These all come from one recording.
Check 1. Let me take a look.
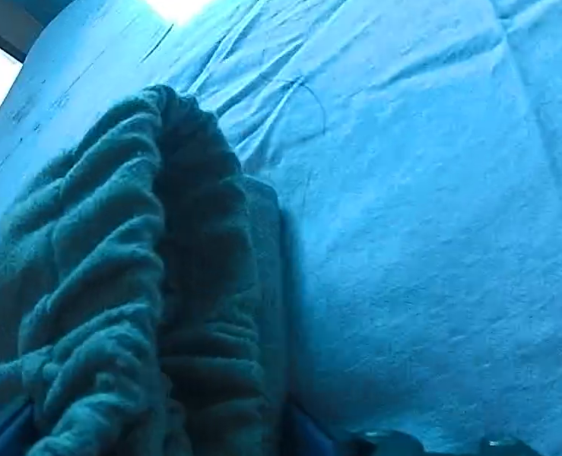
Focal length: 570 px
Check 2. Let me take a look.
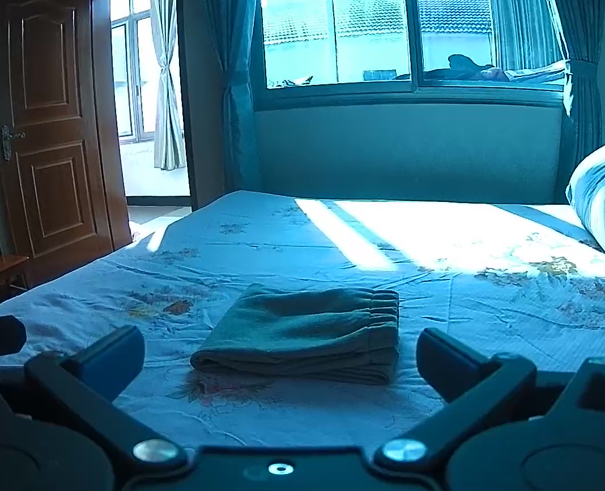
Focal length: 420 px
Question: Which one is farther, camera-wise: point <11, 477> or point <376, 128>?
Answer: point <376, 128>

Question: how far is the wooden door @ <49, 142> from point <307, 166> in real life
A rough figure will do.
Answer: 1575 millimeters

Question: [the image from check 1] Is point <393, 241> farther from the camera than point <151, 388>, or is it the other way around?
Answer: point <393, 241>

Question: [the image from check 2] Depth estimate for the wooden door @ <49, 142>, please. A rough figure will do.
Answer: 2181 millimeters

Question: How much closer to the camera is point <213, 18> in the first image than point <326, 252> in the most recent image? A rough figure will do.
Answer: 726 millimeters

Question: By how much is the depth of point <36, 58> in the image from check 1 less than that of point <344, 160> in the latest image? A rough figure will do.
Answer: 993 millimeters

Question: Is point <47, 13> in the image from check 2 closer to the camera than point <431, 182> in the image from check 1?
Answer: no

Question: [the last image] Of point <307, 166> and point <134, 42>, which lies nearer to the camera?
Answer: point <307, 166>

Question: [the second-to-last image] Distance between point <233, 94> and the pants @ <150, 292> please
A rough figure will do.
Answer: 170 millimeters

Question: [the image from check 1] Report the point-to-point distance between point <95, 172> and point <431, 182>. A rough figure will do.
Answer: 90 millimeters

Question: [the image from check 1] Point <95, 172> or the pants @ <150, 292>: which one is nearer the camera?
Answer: the pants @ <150, 292>

